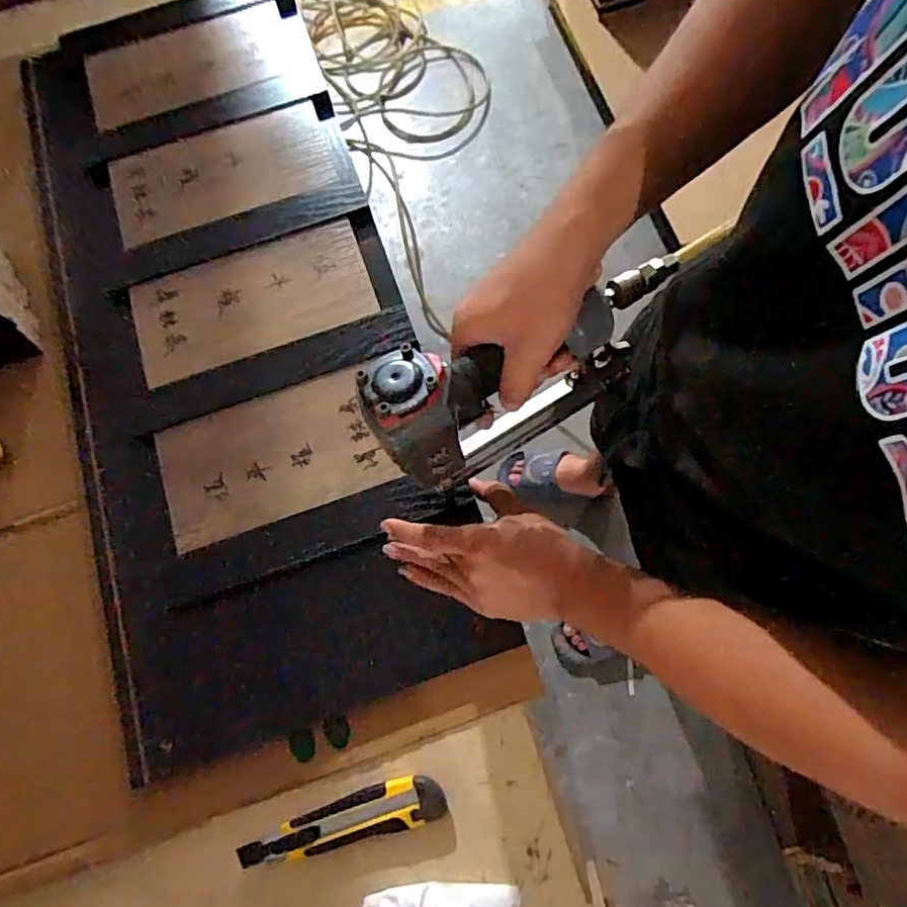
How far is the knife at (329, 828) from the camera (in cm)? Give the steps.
Edge pixels: (237, 849), (444, 792)
Real size across the view: about 18.4 cm
Size in pixels = sqrt((444 - 237)^2 + (849 - 792)^2) = 215 px
Focal length: about 590 px
Distance from the camera = focal length * real size / size in pixels = 590 * 18.4 / 215 = 50.5 cm
